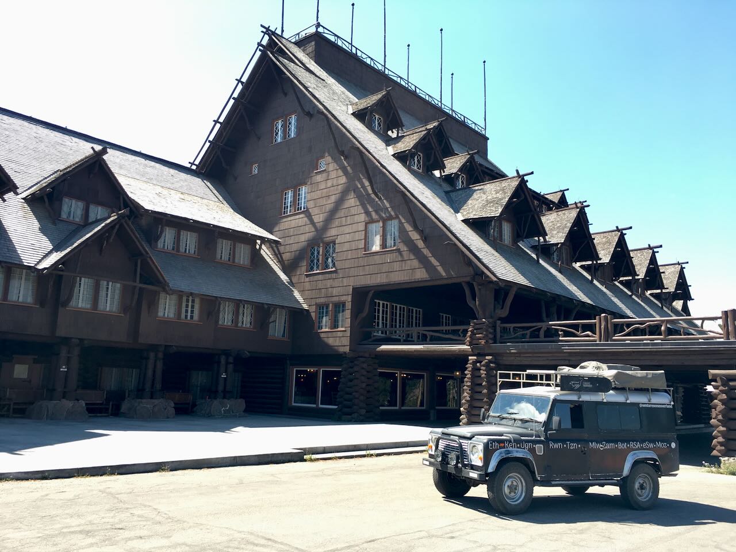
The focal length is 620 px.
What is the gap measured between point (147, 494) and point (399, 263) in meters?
18.5

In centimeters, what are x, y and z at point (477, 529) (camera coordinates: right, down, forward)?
(161, 374, 920)

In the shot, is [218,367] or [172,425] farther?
[218,367]

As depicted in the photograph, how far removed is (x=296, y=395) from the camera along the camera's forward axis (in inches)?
1278

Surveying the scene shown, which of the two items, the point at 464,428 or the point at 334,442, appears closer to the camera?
the point at 464,428

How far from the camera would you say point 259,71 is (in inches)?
1390

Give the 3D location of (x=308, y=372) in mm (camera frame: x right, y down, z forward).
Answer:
(-3103, 5021, 32531)

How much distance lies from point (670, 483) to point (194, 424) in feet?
53.5

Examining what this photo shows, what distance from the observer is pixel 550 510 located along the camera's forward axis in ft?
36.1

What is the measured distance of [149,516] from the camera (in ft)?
29.9

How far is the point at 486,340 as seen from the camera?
2520 cm

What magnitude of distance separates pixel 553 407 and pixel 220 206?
2568 cm

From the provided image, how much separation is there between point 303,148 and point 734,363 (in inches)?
884

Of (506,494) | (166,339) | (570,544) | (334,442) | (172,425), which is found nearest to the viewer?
(570,544)

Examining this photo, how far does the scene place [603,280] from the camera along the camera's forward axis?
3809 centimetres

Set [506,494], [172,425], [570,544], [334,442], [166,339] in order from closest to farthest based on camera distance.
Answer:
1. [570,544]
2. [506,494]
3. [334,442]
4. [172,425]
5. [166,339]

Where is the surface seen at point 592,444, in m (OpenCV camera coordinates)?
(4.13, 3.09, 11.47)

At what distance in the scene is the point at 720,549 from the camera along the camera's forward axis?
28.4 feet

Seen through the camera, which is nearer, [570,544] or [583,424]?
[570,544]

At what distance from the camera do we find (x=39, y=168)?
27.0 m

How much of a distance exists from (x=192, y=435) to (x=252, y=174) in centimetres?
1973

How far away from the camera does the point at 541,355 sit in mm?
23406

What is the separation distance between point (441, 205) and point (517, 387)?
9.59 m
